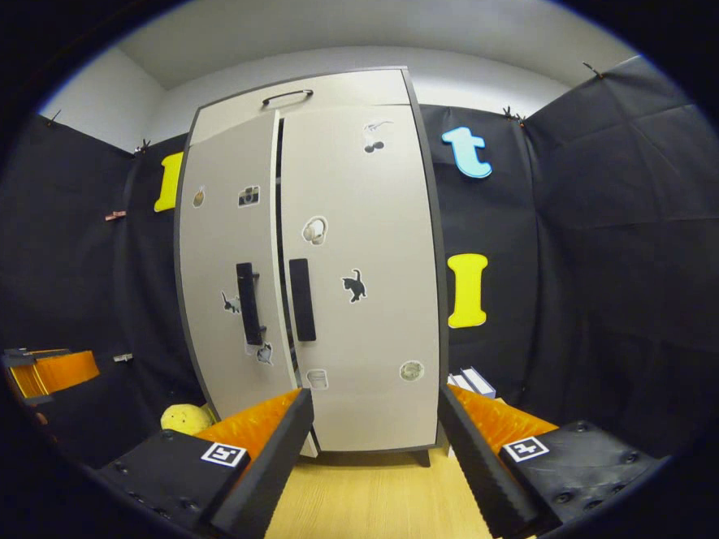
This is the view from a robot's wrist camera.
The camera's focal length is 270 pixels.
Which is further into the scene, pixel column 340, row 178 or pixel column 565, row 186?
Pixel column 565, row 186

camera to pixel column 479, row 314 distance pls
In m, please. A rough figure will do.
Approx. 0.89 m

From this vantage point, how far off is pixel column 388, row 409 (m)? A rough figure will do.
Approx. 0.42 m

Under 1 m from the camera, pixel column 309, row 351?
Yes

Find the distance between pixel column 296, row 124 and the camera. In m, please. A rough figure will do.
Approx. 0.42 m

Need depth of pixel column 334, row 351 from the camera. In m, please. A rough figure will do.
Approx. 0.41 m

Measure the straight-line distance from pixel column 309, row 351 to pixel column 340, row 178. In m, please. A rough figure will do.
Approx. 0.33 m

